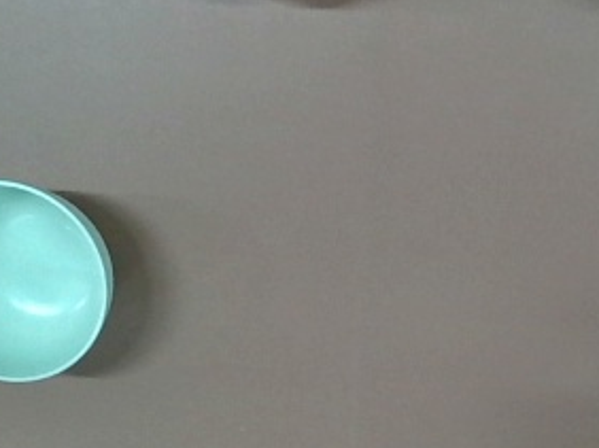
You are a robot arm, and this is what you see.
From where the picture was taken, point (559, 22) is about 52.3 centimeters away.
The z-distance from the camera to point (583, 175) is 53.5 centimeters.
The camera sees point (258, 408) at a depth of 60.5 centimeters.
Along the camera's viewing axis, point (247, 313) is 59.4 centimeters out.
Taking depth into account, point (559, 22) and point (451, 13) are 7.1 centimeters apart.
Seen from the camera, point (451, 13) lies at a depth of 53.5 centimeters.
